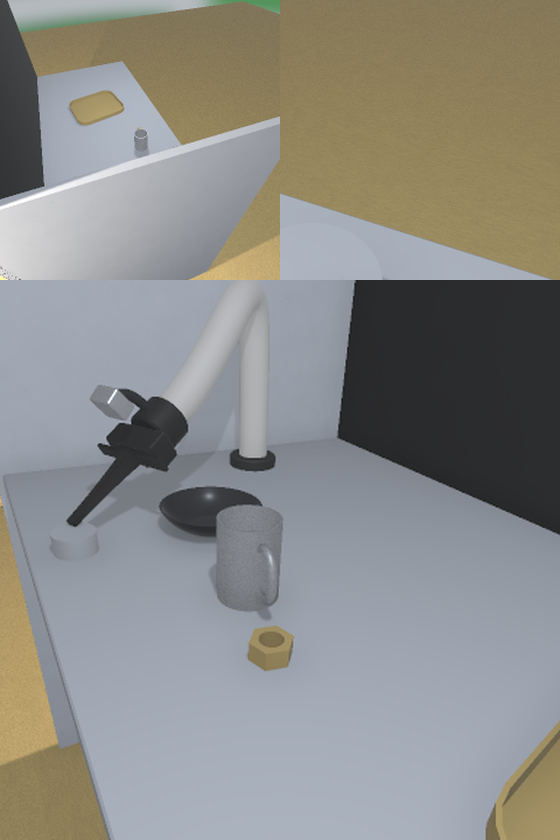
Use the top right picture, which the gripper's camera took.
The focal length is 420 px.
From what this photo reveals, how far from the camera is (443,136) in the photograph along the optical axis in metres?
1.353

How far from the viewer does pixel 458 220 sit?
1095 millimetres

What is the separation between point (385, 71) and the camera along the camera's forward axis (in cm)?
163.0

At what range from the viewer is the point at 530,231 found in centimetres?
109.1

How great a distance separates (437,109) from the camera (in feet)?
4.806

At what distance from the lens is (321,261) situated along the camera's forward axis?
0.149m

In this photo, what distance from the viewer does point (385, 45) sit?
1.791 m

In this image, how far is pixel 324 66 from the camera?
162.9cm
